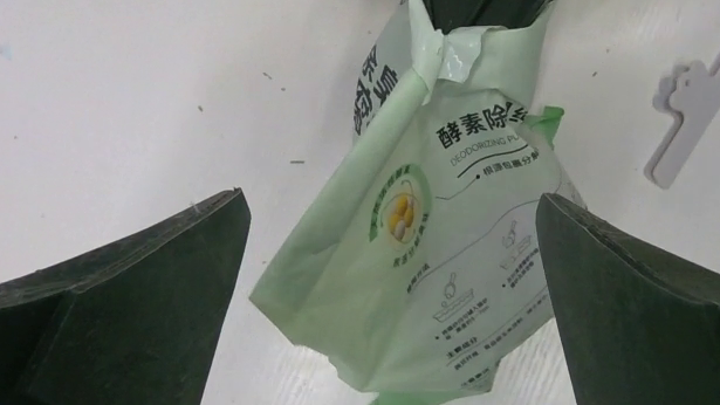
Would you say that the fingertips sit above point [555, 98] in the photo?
no

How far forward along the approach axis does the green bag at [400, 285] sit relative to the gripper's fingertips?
2.0 cm

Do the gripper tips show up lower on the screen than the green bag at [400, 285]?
no

